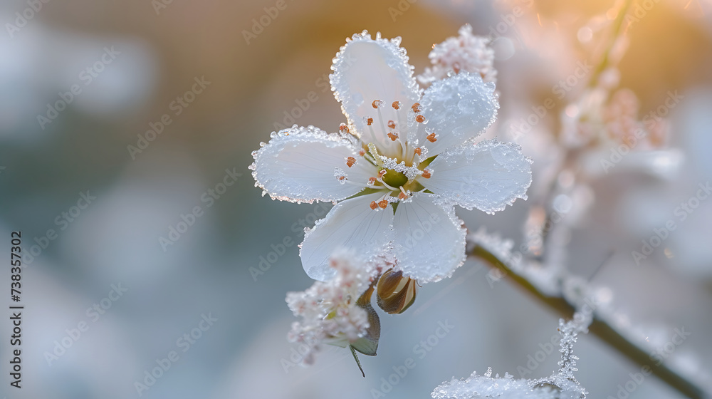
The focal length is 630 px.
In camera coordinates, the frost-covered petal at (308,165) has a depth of 61 mm.
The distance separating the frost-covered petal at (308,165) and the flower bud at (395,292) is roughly 15 mm.
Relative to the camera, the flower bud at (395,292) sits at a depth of 57 mm.
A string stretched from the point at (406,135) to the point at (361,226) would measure 10 mm.
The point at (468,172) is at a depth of 58 mm.
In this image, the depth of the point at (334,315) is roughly 53 mm.
